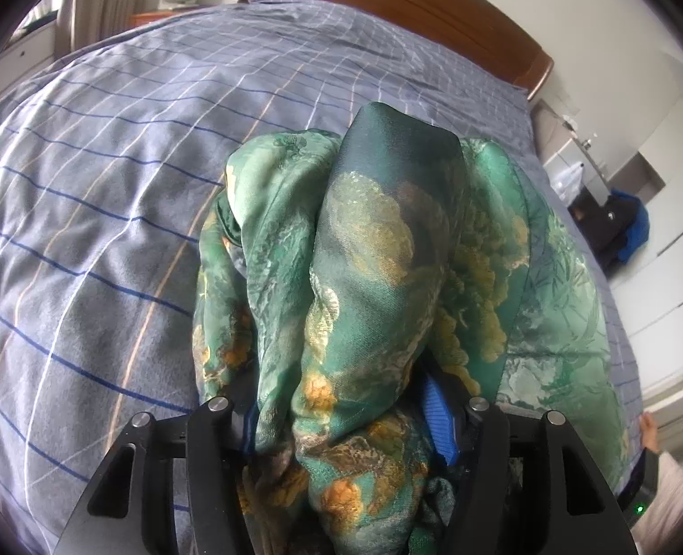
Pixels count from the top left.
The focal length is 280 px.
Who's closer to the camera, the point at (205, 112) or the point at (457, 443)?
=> the point at (457, 443)
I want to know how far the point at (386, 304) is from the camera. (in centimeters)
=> ~7.2 centimetres
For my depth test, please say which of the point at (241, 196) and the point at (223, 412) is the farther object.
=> the point at (241, 196)
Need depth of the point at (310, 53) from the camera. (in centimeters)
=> ~41.1 centimetres
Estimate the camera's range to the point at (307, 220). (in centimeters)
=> ~8.7 centimetres
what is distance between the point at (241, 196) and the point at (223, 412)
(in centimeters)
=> ~7.2 centimetres
